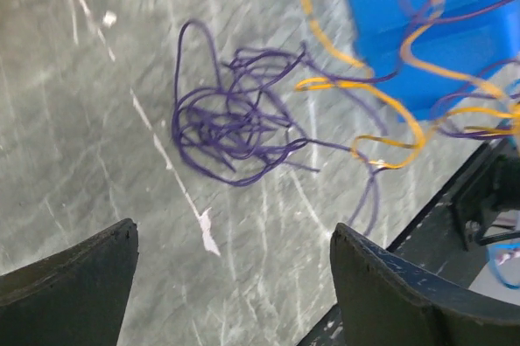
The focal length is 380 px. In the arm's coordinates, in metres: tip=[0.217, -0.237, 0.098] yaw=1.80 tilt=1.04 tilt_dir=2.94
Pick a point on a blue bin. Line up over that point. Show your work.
Blue bin: pixel (462, 45)
Spot straight below the gripper: (153, 215)
Gap right in the picture ≈ 0.170 m
Gap up in the picture ≈ 0.109 m
Picture right, in the arm's axes = (cos(yaw), sin(yaw)) = (cos(1.80), sin(1.80)) = (-0.227, 0.974)
Picture up, in the arm's axes = (-sin(yaw), cos(yaw)) = (-0.974, -0.227)
Move = gap right × picture right + gap up × picture up = 0.170 × (-0.227, 0.974) + 0.109 × (-0.974, -0.227) = (-0.145, 0.141) m
Target = tip + move = (0.217, -0.237) + (-0.145, 0.141) = (0.072, -0.096) m
Distance to move = √((-0.145)² + 0.141²) = 0.202 m
Lined up already (within 0.02 m)? 0.202 ≥ 0.02, so no
